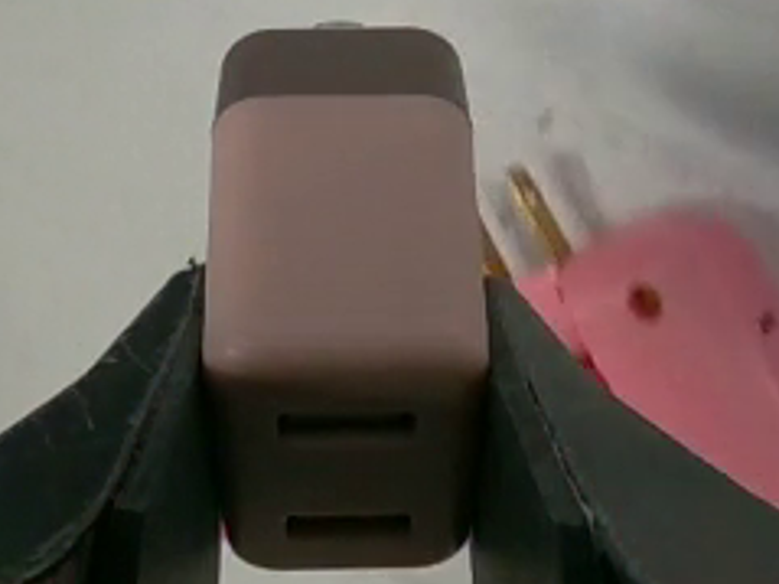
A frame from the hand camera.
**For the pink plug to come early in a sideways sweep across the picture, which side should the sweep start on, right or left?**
Right

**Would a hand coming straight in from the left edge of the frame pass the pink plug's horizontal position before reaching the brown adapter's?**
No

